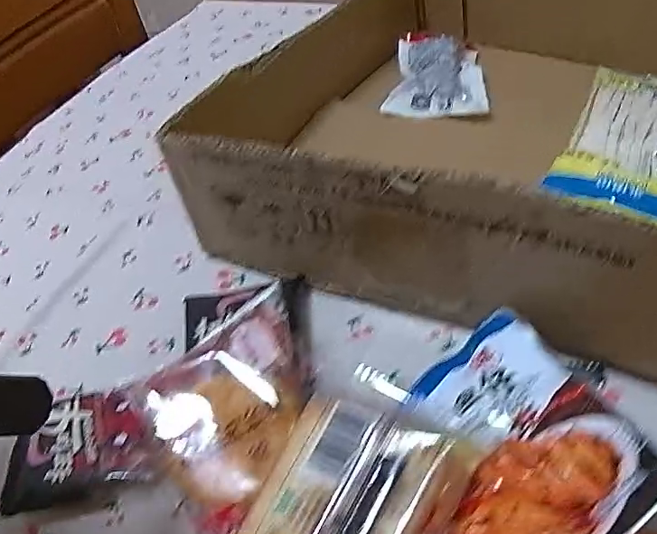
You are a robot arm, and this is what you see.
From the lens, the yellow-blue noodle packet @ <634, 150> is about 0.308 m away.
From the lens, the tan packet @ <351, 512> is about 0.192 m away.
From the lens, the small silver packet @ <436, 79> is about 0.395 m away.
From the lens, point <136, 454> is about 0.256 m away.
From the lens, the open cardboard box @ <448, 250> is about 0.255 m away.
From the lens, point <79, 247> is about 0.394 m away.
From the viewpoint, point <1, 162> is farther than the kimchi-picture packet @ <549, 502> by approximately 0.332 m.
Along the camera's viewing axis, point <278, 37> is 0.554 m out.
